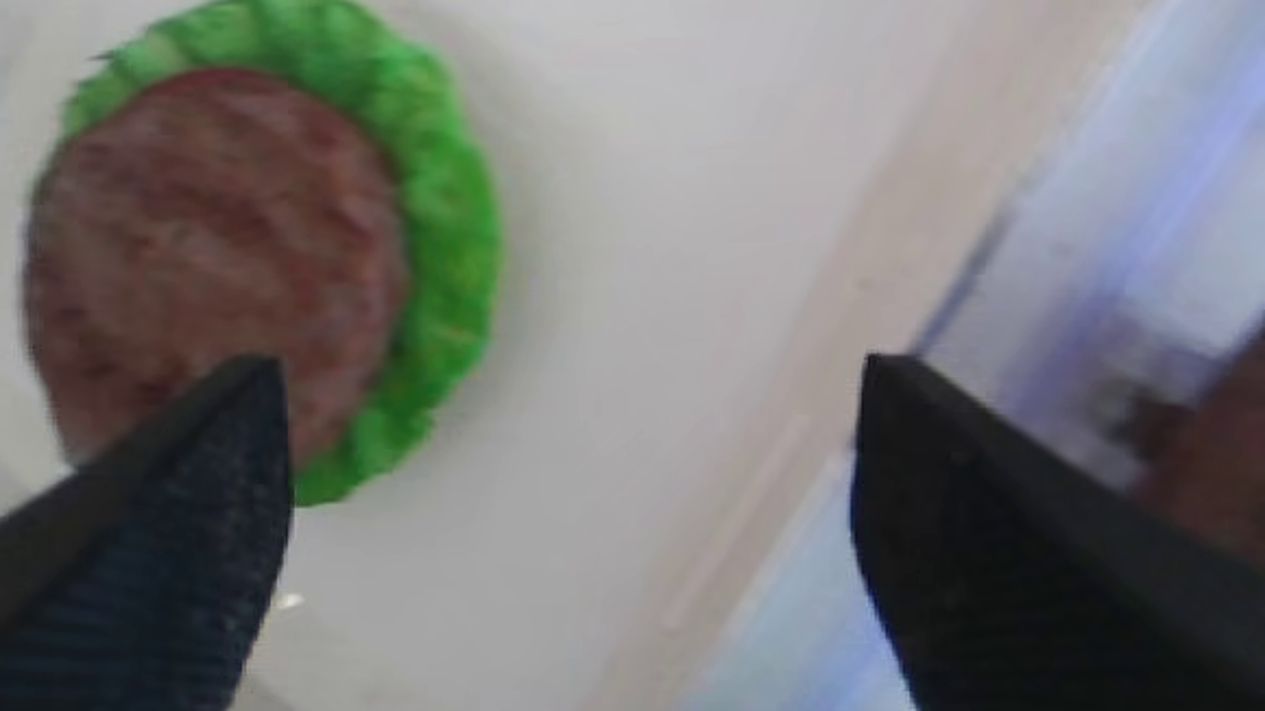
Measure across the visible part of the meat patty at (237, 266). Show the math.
Physical size ≈ 8.9 cm
Opposite edges: (27, 260), (406, 271)
Size in pixels = √((406 − 27)² + (271 − 260)²) = 379 px
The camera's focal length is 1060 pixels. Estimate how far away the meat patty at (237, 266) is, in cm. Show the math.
Depth = focal length × physical size ÷ size in pixels = 1060 × 8.9 ÷ 379 = 24.9 cm
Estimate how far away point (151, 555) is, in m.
0.087
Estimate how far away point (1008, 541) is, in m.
0.085
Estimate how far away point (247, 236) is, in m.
0.234
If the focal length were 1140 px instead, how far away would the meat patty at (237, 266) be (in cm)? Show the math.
Depth = focal length × physical size ÷ size in pixels = 1140 × 8.9 ÷ 379 = 26.8 cm
